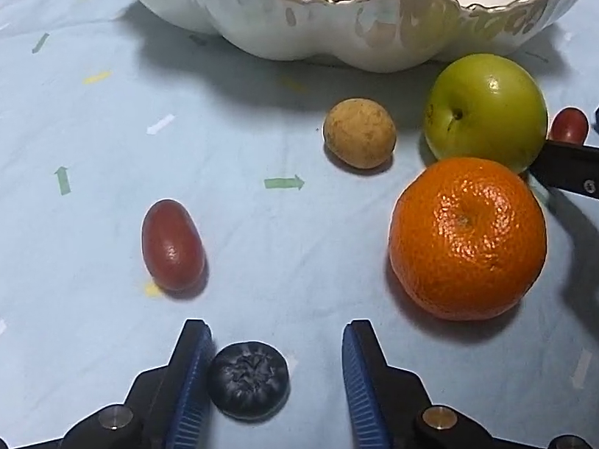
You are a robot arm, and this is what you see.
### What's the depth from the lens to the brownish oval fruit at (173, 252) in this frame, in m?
About 0.131 metres.

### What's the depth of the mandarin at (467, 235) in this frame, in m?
About 0.108 metres.

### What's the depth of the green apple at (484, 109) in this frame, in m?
About 0.136 metres.

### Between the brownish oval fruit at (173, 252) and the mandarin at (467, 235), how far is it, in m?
They're about 0.082 metres apart.

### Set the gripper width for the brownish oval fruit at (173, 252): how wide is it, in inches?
Around 0.7 inches, I'd say.

